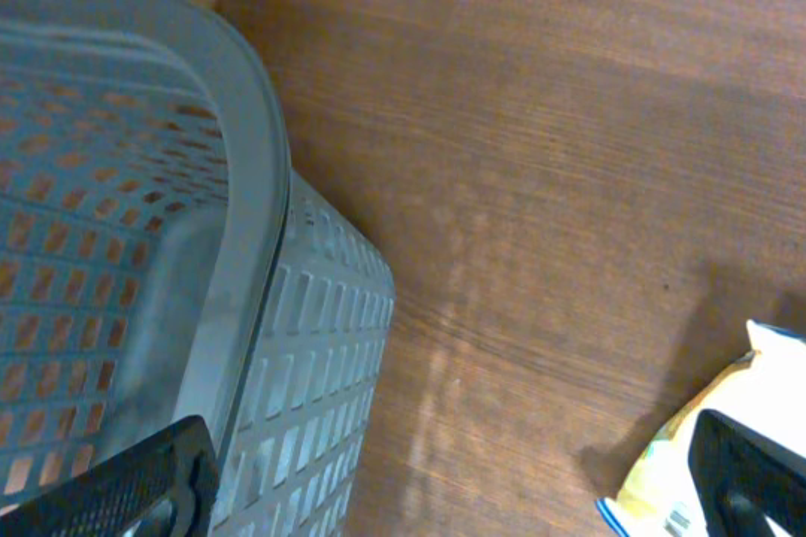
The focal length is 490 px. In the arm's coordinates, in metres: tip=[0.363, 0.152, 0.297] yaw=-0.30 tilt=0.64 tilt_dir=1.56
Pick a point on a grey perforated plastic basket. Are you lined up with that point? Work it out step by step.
Grey perforated plastic basket: at (182, 284)
Going straight down, the gripper lands at: (532, 370)
Error right in the image ~ -0.311 m
Error up in the image ~ 0.070 m
Image right, in the arm's axes = (cos(yaw), sin(yaw)) = (cos(-0.30), sin(-0.30)) = (0.955, -0.296)
Image up, in the arm's axes = (-sin(yaw), cos(yaw)) = (0.296, 0.955)
Move = error right * image right + error up * image up = -0.311 * (0.955, -0.296) + 0.070 * (0.296, 0.955) = (-0.276, 0.159) m
Goal = tip + move = (0.363, 0.152) + (-0.276, 0.159) = (0.087, 0.311) m
Distance to move = sqrt((-0.276)**2 + 0.159**2) = 0.319 m
Lined up (within 0.02 m)? 0.319 >= 0.02, so no
